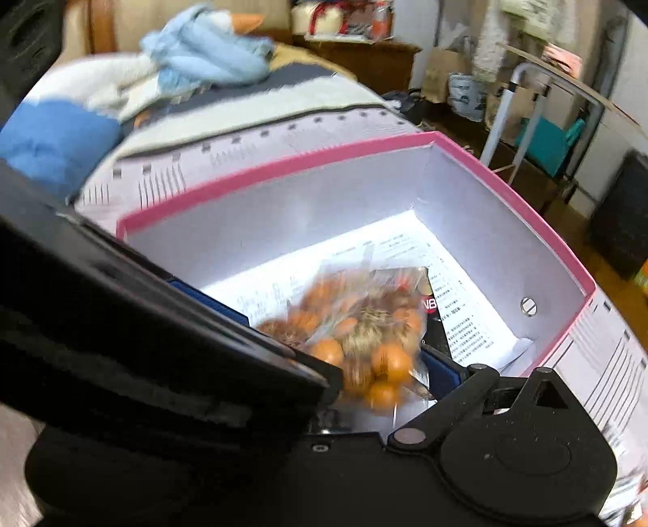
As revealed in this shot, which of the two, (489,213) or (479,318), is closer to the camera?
(489,213)

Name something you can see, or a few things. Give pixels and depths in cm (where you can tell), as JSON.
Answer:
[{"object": "printed sheet", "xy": [458, 324], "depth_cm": 25.6}, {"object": "dark packet", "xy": [430, 308]}, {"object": "pink box", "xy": [527, 215], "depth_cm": 19.5}]

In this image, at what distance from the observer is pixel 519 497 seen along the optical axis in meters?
0.03

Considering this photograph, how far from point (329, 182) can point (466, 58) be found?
1510 mm

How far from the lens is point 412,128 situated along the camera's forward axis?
0.51 m

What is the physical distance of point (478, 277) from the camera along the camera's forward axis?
271 millimetres

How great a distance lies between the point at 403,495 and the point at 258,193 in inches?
8.43

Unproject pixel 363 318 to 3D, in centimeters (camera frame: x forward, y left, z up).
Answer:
(12.4, -1.8, -1.5)

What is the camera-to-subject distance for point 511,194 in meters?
0.20

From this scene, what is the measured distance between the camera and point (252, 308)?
261 mm

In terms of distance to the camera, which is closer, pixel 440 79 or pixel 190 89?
pixel 190 89

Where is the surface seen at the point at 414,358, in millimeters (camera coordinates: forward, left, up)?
(109, -36, -30)

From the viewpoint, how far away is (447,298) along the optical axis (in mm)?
273

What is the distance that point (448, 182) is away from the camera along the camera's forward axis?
10.18 inches

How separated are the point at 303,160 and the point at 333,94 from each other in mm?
502

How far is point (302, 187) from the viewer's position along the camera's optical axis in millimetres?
234

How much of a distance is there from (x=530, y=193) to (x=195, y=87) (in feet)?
4.32
